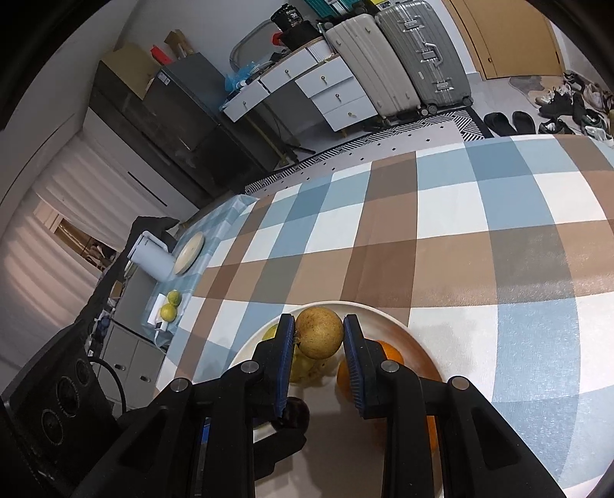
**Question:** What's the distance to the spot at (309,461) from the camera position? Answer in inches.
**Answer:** 5.1 inches

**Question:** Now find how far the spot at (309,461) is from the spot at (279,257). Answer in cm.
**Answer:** 23.6 centimetres

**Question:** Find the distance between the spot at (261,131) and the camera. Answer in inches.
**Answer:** 69.1 inches

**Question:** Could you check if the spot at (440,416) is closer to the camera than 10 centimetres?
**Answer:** yes

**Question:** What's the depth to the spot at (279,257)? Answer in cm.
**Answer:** 30.1 centimetres

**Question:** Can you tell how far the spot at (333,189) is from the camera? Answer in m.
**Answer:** 0.320 metres

